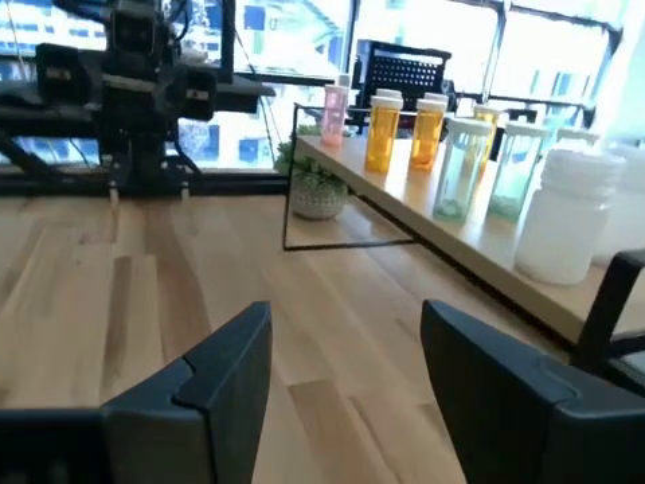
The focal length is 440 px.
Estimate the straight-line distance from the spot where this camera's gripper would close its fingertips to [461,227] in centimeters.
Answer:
18.3

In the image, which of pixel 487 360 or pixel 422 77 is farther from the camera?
pixel 422 77

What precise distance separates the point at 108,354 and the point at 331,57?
13.079ft

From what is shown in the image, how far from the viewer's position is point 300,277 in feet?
1.645

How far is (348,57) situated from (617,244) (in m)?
4.078

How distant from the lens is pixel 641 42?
4.025 m

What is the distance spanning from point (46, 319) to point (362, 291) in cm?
30.9

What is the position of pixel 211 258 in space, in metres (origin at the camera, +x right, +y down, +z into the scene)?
(-0.133, 0.020, 0.518)

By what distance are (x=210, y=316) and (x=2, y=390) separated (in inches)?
6.55

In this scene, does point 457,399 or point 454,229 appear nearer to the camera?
point 457,399

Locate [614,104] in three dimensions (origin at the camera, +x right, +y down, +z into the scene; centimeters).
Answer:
(282.2, -133.3, 423.3)

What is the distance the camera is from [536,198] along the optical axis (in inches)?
8.24

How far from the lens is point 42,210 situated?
589 mm

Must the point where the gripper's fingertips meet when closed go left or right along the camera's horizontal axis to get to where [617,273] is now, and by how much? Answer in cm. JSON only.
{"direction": "right", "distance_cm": 10.2}

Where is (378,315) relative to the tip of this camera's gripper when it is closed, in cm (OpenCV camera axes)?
(4.9, 5.6, 33.6)

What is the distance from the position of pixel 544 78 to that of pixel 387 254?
184.22 inches

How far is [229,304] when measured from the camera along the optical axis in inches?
16.92

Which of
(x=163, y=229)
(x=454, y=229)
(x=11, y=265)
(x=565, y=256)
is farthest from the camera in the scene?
(x=163, y=229)

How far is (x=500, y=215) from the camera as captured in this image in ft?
0.988

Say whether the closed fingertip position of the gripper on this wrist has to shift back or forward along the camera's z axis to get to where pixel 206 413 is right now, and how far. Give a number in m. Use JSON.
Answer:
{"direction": "back", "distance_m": 0.051}

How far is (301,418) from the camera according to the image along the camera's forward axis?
307mm

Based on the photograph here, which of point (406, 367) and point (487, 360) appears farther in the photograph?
point (406, 367)

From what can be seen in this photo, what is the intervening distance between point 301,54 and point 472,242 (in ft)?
13.021

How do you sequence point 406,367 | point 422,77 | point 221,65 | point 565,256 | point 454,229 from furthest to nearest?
1. point 422,77
2. point 221,65
3. point 406,367
4. point 454,229
5. point 565,256

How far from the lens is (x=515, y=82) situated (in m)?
4.404

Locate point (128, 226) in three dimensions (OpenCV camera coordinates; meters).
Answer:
(-0.261, -0.021, 0.575)

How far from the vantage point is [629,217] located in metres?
0.227
